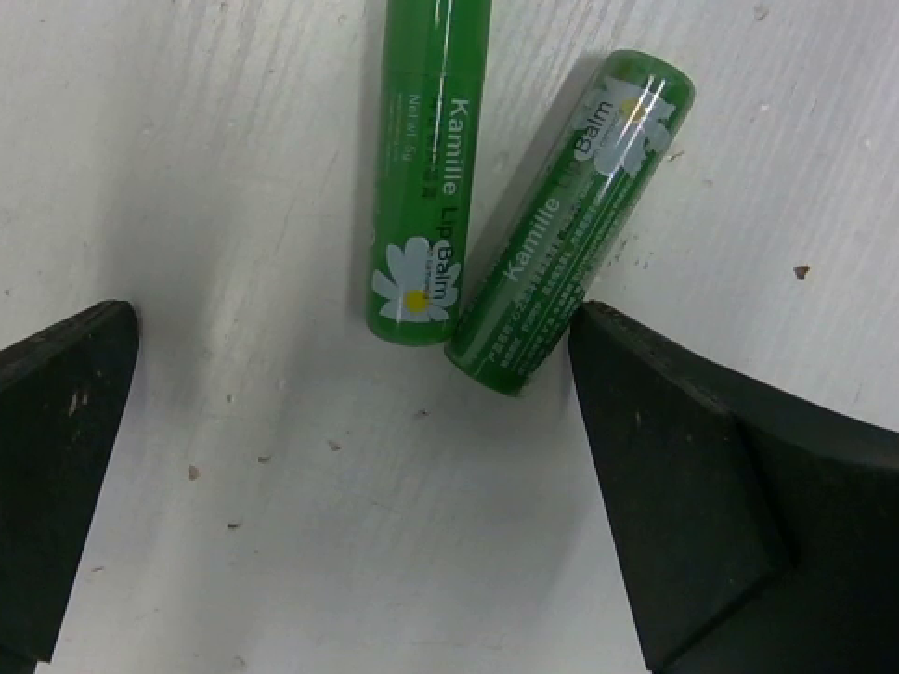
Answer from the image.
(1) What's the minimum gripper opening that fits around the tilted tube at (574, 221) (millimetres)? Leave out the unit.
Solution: 17
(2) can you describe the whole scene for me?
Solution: two green tubes with white flower designs lie close together on a scuffed whitish surface. small brown specks are scattered around, and black gripper fingers come in from the left and right. the tube on the left runs out of the top of the view.
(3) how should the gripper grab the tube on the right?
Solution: gently, across its narrow sides
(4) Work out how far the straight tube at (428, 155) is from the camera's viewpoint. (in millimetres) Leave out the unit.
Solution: 129
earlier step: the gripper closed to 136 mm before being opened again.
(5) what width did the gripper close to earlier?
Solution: 136 mm
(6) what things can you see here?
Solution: two green lip balm tubes, a scuffed white surface with bits of debris, and the black gripper fingers.
